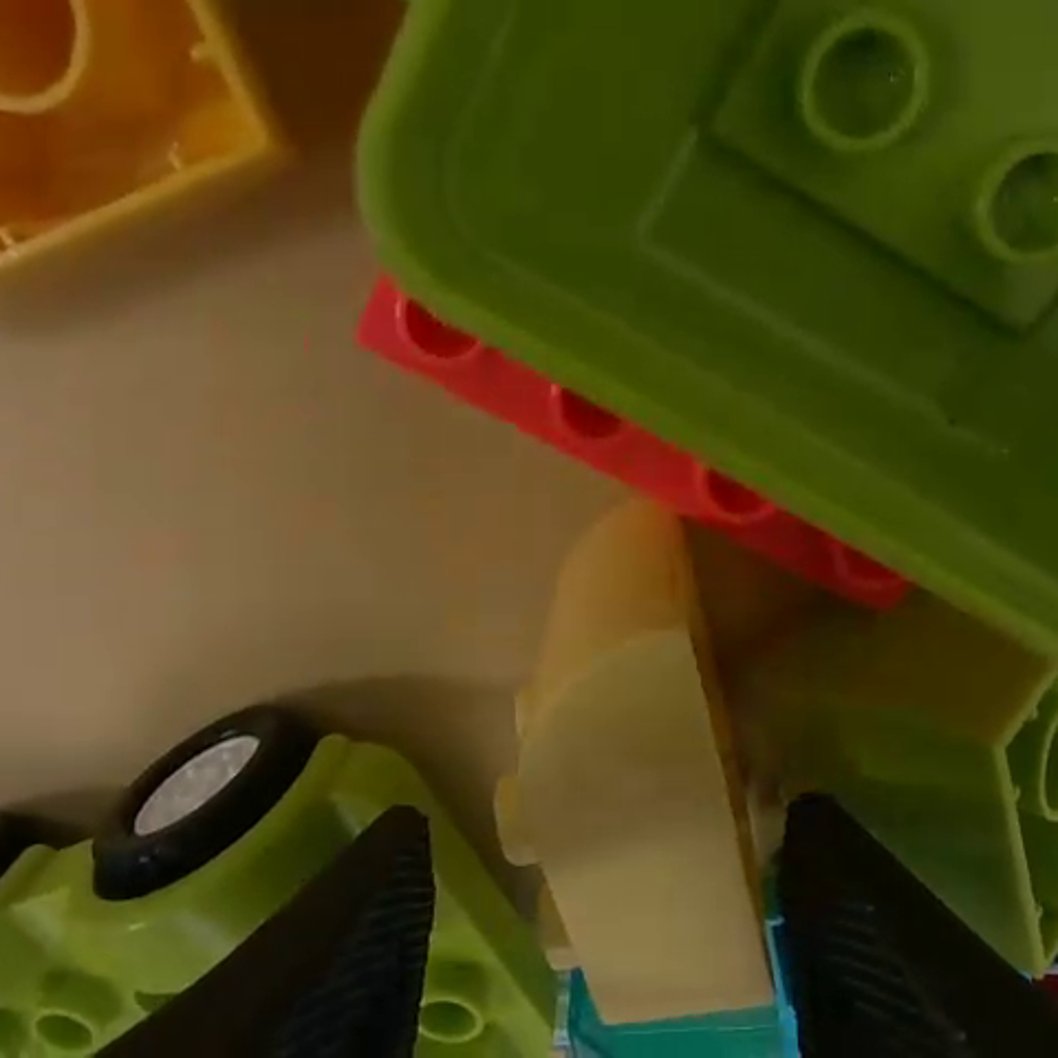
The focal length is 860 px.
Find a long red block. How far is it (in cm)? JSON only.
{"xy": [598, 441], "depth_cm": 8.2}
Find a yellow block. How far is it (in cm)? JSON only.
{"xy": [642, 862], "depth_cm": 8.5}
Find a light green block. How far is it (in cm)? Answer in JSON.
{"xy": [918, 772], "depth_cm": 8.4}
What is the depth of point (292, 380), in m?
0.100
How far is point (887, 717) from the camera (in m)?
0.085
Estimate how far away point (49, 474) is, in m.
0.106
